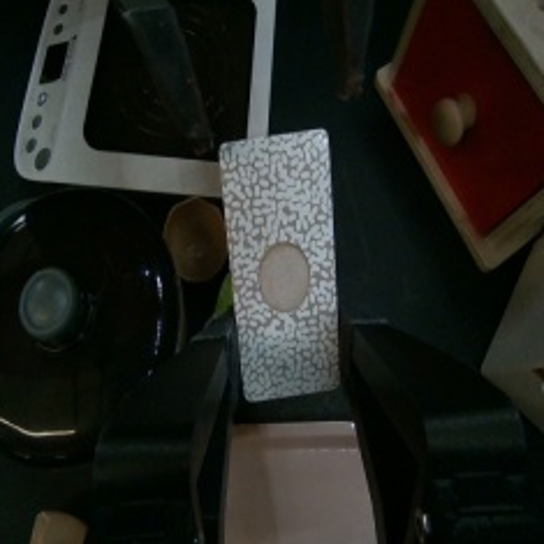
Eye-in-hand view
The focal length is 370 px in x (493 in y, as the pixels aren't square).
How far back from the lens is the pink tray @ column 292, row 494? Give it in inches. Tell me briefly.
The pink tray @ column 292, row 494 sits 8.8in from the camera.
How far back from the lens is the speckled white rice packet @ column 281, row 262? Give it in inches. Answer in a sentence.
The speckled white rice packet @ column 281, row 262 sits 4.7in from the camera.
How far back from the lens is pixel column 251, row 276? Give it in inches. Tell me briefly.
Pixel column 251, row 276 sits 4.7in from the camera.
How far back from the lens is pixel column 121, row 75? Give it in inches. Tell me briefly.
Pixel column 121, row 75 sits 10.4in from the camera.
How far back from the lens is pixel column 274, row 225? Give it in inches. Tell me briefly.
Pixel column 274, row 225 sits 4.6in from the camera.
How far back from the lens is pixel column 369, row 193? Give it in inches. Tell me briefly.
Pixel column 369, row 193 sits 11.1in from the camera.
